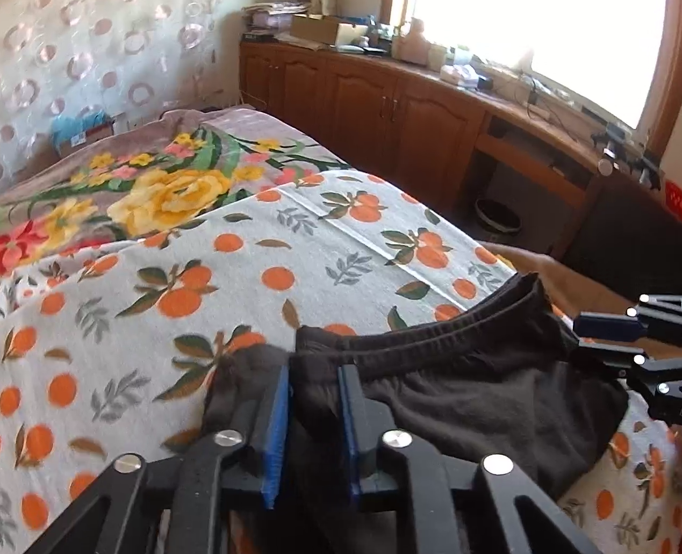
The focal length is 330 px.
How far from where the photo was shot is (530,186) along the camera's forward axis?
126.8 centimetres

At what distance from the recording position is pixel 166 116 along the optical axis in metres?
0.967

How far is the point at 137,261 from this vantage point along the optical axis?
0.629 feet

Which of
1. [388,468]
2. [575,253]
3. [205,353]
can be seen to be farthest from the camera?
[575,253]

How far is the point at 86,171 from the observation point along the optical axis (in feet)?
2.375

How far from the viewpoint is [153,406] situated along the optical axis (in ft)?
0.433

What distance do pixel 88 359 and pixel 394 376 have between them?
0.531ft

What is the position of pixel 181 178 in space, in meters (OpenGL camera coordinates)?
(-0.395, 0.256, -0.744)

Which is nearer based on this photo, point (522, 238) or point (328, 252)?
point (328, 252)

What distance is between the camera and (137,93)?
1.286 metres

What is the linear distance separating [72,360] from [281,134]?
1014mm

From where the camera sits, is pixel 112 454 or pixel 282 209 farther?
pixel 282 209

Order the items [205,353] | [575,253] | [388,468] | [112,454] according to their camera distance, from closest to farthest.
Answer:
[388,468], [112,454], [205,353], [575,253]

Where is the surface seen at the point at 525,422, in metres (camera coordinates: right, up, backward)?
(0.088, -0.066, -0.127)

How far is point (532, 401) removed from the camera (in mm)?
139

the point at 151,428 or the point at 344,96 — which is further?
the point at 344,96

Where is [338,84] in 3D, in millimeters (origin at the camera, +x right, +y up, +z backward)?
(6, 868, -1313)

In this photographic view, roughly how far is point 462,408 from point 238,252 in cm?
16.4

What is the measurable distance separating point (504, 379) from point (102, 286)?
0.801 ft

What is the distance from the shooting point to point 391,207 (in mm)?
281

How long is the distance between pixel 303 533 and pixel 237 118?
1236mm

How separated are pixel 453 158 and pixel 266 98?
1.124m

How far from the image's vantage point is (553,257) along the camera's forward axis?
648 mm
